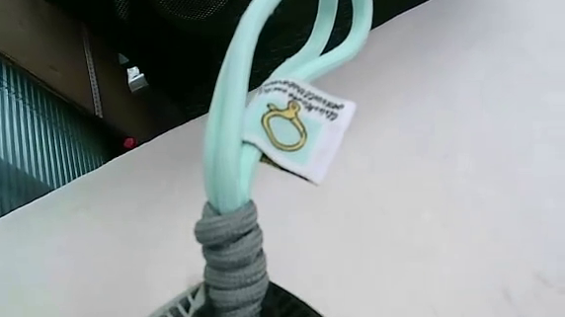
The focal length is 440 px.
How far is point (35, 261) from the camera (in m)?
0.43
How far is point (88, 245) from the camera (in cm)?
42.2
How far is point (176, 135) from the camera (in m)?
0.43
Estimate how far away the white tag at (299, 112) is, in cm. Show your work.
Real size: about 2.4 cm
Edges: (276, 162), (312, 86)
Apparent size = sqrt((312 - 276)^2 + (162 - 86)^2) = 84 px
Distance = focal length * real size / apparent size = 440 * 2.4 / 84 = 12.6 cm
